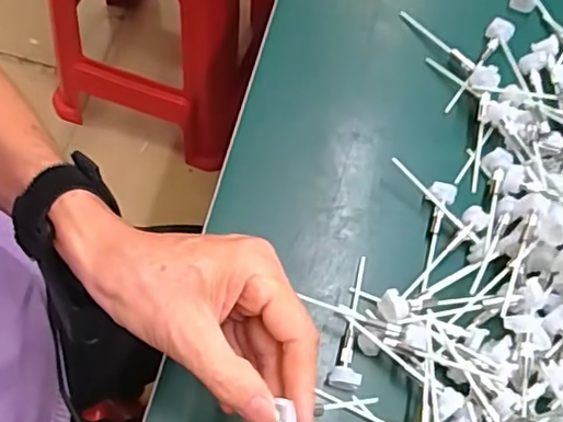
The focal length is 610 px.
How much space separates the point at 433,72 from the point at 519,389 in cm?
24.2

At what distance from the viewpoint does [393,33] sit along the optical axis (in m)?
0.51

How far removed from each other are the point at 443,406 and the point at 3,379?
0.28 meters

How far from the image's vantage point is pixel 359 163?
451 mm

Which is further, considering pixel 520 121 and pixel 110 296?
pixel 520 121

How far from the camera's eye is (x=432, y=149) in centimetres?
46.5

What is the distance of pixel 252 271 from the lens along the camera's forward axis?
0.878 ft

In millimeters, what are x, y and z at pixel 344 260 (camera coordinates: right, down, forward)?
(41, 33, 410)

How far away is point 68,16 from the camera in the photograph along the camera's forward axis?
107.6 cm

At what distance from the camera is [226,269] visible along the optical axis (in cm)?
26.6

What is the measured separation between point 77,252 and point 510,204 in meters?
0.29

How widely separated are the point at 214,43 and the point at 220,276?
0.84 meters

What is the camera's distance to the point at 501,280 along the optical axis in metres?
0.40

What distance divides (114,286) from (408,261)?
0.713ft

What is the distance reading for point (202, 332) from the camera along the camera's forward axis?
0.860 feet

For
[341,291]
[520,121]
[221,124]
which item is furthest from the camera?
[221,124]

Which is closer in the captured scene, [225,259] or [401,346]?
[225,259]

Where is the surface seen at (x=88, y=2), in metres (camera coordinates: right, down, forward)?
(-0.451, -0.480, 1.438)

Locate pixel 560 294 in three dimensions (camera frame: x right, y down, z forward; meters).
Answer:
(0.175, 0.054, 0.405)

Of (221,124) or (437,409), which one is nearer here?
(437,409)

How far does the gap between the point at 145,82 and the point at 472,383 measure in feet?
3.05

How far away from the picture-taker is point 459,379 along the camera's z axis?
37.8 cm

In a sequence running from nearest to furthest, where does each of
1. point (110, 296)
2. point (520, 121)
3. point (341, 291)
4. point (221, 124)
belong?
point (110, 296) < point (341, 291) < point (520, 121) < point (221, 124)
